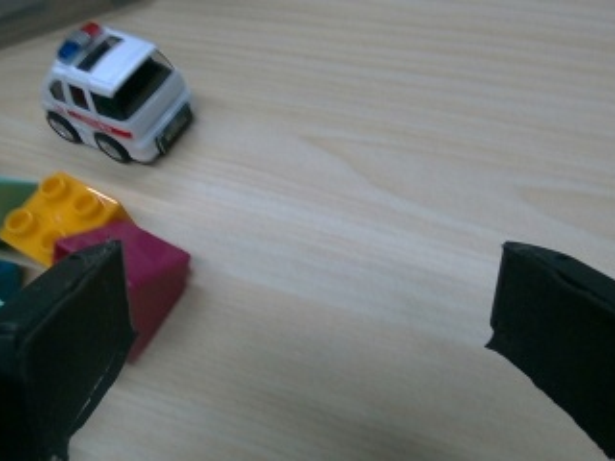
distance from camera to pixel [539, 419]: 5 in.
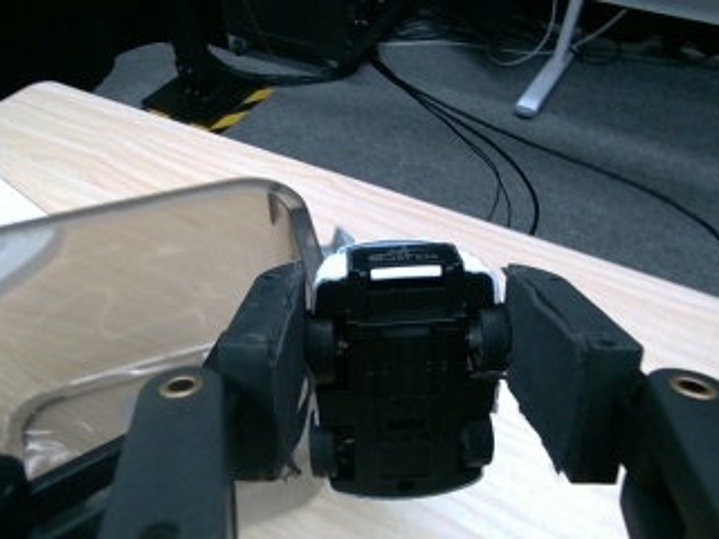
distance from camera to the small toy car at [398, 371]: 4 in.
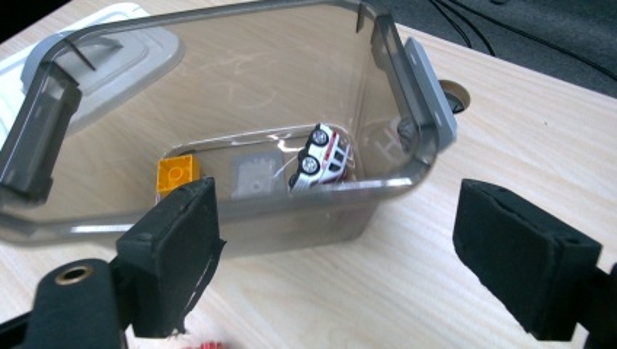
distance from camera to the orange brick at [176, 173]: 11 in.
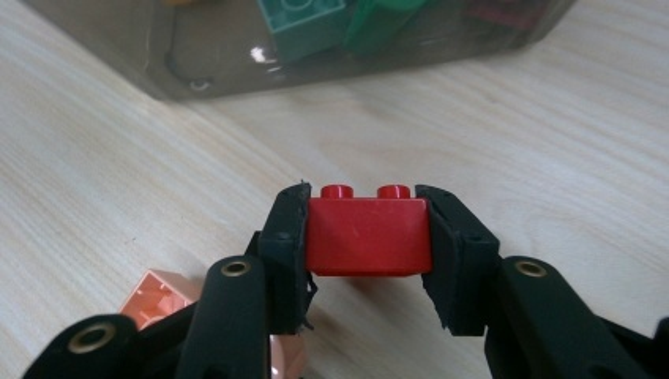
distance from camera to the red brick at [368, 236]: 3 in.
